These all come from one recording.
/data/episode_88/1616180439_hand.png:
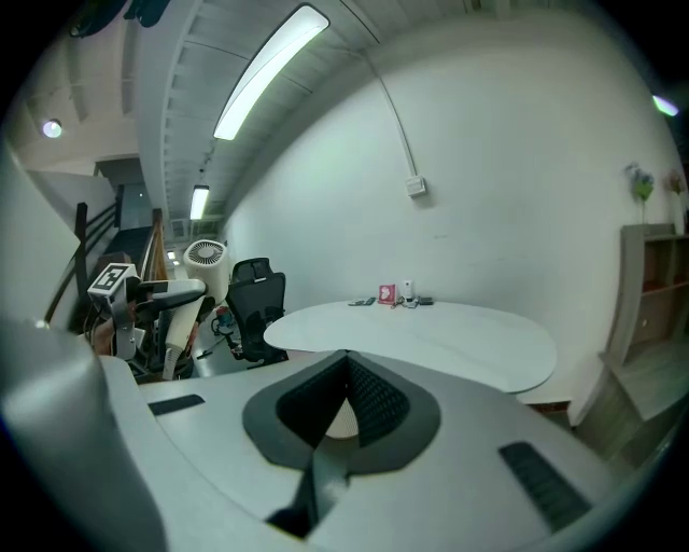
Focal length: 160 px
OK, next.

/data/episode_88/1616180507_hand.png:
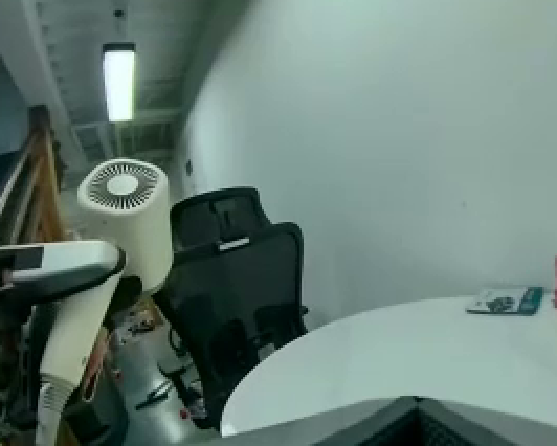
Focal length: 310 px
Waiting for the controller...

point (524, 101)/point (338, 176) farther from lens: point (338, 176)
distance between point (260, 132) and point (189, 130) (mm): 1995
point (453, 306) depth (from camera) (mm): 595
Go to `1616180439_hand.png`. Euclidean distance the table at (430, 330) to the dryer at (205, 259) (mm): 635
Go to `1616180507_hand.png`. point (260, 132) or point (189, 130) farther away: point (189, 130)
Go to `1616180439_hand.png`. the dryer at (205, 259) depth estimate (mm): 206
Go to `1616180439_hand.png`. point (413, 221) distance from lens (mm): 763
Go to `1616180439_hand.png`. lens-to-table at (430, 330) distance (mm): 510
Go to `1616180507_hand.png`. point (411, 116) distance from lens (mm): 747
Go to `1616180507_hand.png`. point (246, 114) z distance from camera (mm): 1837
